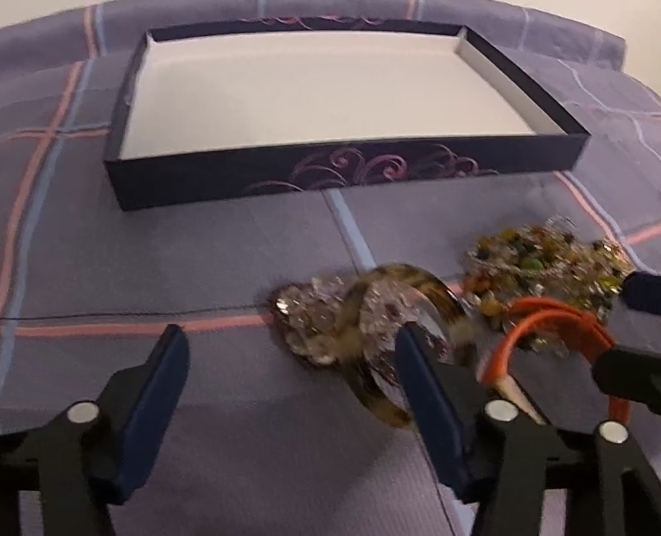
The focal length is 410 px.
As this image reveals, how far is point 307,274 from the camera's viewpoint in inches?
6.97

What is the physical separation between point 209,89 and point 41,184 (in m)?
0.136

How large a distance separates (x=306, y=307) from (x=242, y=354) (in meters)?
0.030

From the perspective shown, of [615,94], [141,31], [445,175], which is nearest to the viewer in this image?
[445,175]

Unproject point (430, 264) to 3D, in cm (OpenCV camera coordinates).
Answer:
(4.7, -0.1, 18.8)

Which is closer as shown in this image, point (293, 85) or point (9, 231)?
point (9, 231)

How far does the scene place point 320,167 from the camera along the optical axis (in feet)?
0.651

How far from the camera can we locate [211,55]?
0.961 ft

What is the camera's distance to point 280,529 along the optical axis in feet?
0.366

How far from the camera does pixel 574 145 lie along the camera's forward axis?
233 millimetres

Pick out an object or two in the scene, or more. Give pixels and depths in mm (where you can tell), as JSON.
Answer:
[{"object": "brown bangle", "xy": [421, 289]}, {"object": "shallow dark box", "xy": [342, 176], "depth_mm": 207}, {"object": "clear-bead bracelet", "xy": [314, 317]}]

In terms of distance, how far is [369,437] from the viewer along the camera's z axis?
0.135m

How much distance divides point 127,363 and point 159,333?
1.8 cm

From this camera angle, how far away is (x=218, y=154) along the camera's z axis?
6.95 inches

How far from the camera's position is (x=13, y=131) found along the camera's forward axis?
0.700ft

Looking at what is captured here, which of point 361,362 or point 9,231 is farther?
point 9,231

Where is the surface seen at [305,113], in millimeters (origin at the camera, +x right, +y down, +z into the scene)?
(-15, -101, 254)

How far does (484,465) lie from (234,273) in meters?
0.131
